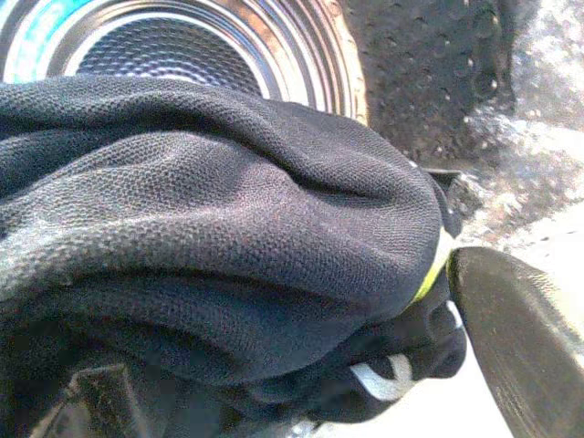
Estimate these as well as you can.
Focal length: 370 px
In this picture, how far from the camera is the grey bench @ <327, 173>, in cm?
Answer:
No grey bench in this image.
Work out how far the garment @ <210, 219> is from the camera's viewpoint. Measure in cm.
Answer:
About 5.8 cm.
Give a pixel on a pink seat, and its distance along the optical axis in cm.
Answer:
No pink seat visible.
What's the distance to the spot at pixel <505, 343> from the camera position, in cm?
Answer:
About 6.9 cm.
